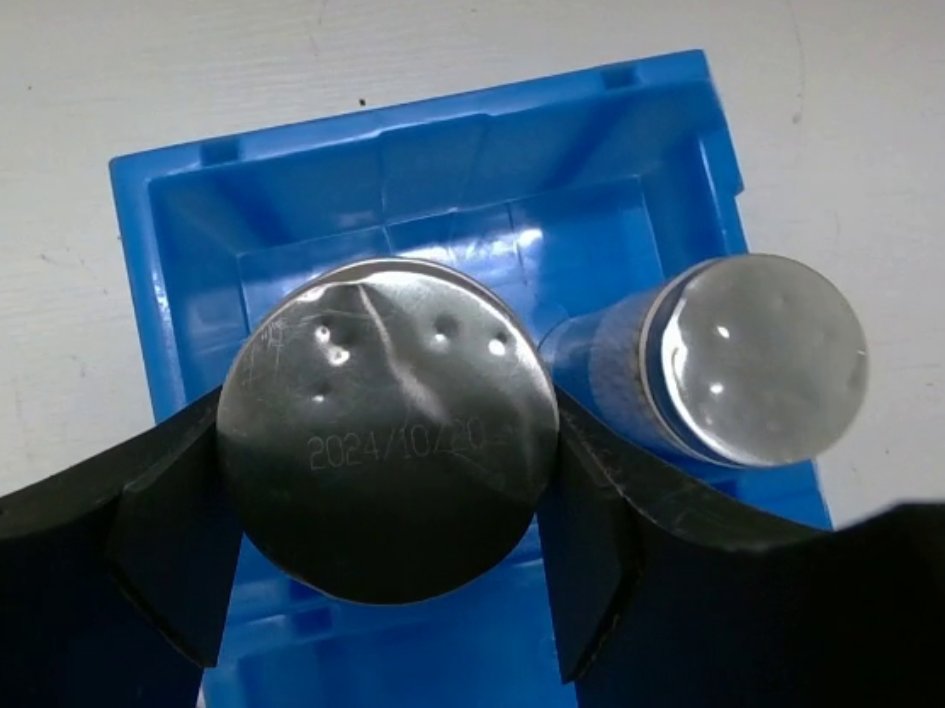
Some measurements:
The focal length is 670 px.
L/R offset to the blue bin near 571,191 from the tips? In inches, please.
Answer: 3.2 inches to the right
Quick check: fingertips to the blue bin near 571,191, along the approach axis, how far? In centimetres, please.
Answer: Around 17.8 centimetres
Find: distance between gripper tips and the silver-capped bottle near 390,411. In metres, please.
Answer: Around 0.038 metres
